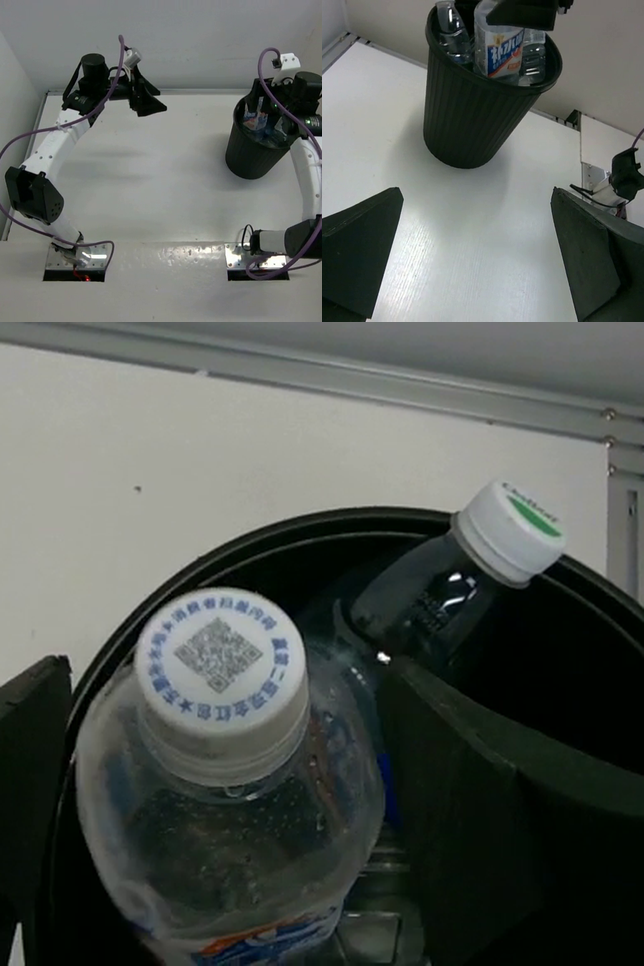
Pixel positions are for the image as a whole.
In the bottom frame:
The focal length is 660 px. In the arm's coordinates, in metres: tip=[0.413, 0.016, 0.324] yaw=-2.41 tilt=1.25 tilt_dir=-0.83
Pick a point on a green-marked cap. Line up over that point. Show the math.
Green-marked cap: at (515, 530)
Going straight down, the gripper lands at: (223, 670)
Error right in the image ≈ 0.087 m
Error up in the image ≈ 0.050 m
Image right, in the arm's axes = (cos(yaw), sin(yaw)) = (cos(-2.41), sin(-2.41)) = (-0.744, -0.668)
Image up, in the arm's axes = (-sin(yaw), cos(yaw)) = (0.668, -0.744)
Move = error right × image right + error up × image up = 0.087 × (-0.744, -0.668) + 0.050 × (0.668, -0.744) = (-0.031, -0.095) m
New position = tip + move = (0.413, 0.016) + (-0.031, -0.095) = (0.382, -0.079) m
Length of the move = √((-0.031)² + (-0.095)²) = 0.100 m
Lined up before moving (within 0.02 m)? 0.100 ≥ 0.02, so no
